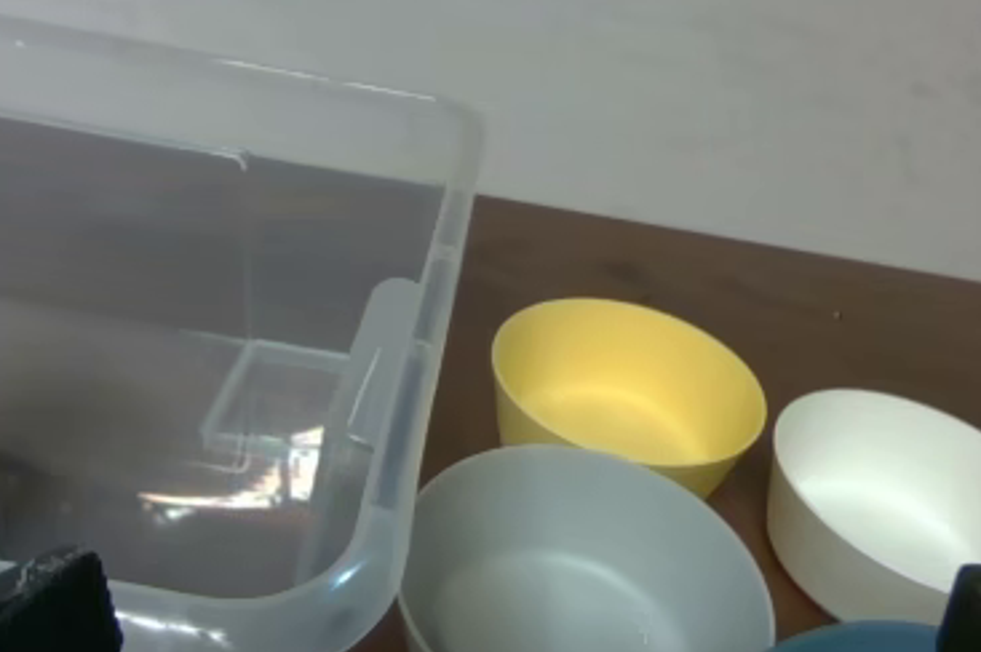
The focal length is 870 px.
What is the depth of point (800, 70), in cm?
55.3
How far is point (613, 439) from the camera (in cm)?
39.7
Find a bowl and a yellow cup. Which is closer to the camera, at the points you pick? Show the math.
Bowl: at (589, 621), depth ≈ 30.3 cm
Yellow cup: at (624, 386), depth ≈ 42.1 cm
Compare the depths: 30.3 < 42.1
Answer: bowl
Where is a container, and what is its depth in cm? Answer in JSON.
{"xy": [185, 212], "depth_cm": 36.2}
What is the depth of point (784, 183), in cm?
58.9
